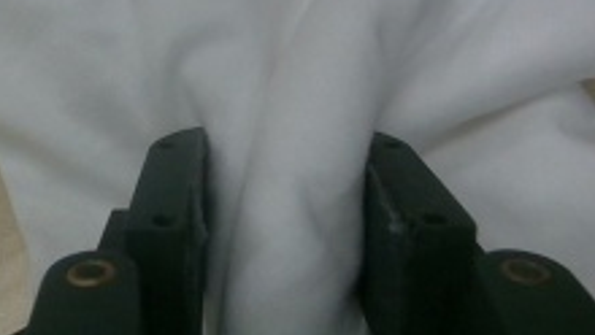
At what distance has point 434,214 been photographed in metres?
0.079

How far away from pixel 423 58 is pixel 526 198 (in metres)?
0.030

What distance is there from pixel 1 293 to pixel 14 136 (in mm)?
33

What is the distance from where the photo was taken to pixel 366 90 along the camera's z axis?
98 millimetres

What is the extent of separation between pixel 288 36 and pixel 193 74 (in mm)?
19

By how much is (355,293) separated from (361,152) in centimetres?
2.2

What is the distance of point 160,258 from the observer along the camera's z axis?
73 mm

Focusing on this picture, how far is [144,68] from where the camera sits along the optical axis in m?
0.105

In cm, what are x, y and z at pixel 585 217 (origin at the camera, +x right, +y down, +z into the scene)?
(4.6, 0.8, 10.2)

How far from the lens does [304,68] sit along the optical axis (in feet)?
0.318

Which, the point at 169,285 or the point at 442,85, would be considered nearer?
the point at 169,285

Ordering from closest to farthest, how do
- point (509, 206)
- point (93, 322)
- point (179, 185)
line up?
point (93, 322) → point (179, 185) → point (509, 206)

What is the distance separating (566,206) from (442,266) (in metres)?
0.036

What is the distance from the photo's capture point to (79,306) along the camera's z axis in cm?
6.2

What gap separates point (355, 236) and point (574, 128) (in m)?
0.044

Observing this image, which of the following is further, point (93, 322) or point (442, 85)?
point (442, 85)

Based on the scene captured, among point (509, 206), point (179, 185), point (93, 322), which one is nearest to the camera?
point (93, 322)

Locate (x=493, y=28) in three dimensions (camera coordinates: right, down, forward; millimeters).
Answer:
(35, -26, 112)

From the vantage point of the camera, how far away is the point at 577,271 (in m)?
0.100

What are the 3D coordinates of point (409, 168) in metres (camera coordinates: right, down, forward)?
(0.016, 0.000, 0.091)

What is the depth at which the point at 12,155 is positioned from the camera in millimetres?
100

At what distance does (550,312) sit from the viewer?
0.068m

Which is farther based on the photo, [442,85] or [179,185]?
[442,85]
